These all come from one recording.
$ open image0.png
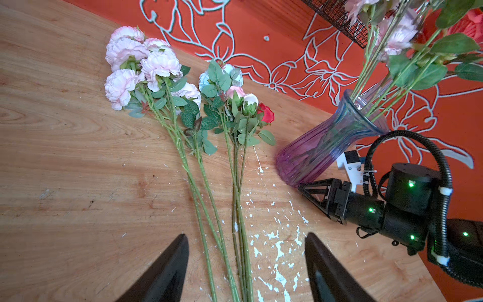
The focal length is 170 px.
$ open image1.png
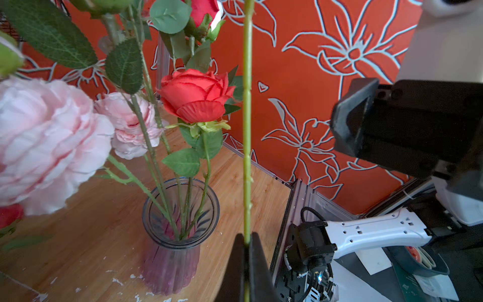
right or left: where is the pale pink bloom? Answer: left
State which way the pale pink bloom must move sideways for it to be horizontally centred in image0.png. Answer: right
